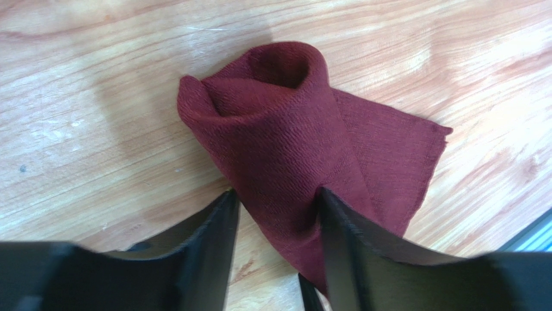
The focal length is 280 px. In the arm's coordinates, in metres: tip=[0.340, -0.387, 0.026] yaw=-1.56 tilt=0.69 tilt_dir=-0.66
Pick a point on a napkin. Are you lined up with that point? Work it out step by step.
Napkin: at (285, 129)
Where the gripper would land if lowered vertically: (278, 193)
Error right in the image ≈ -0.008 m, after correcting for the viewing angle (in raw pixels, the point is right of the landing spot)
Error up in the image ≈ 0.040 m
Image right, in the arm's axes = (cos(yaw), sin(yaw)) = (cos(-1.56), sin(-1.56)) = (0.011, -1.000)
Image up, in the arm's axes = (-sin(yaw), cos(yaw)) = (1.000, 0.011)
Move = error right · image right + error up · image up = -0.008 · (0.011, -1.000) + 0.040 · (1.000, 0.011) = (0.040, 0.008) m
Goal = tip + move = (0.340, -0.387) + (0.040, 0.008) = (0.380, -0.379) m
Distance to move = √(0.040² + 0.008²) = 0.041 m
Lined up (within 0.02 m)? 0.041 ≥ 0.02, so no
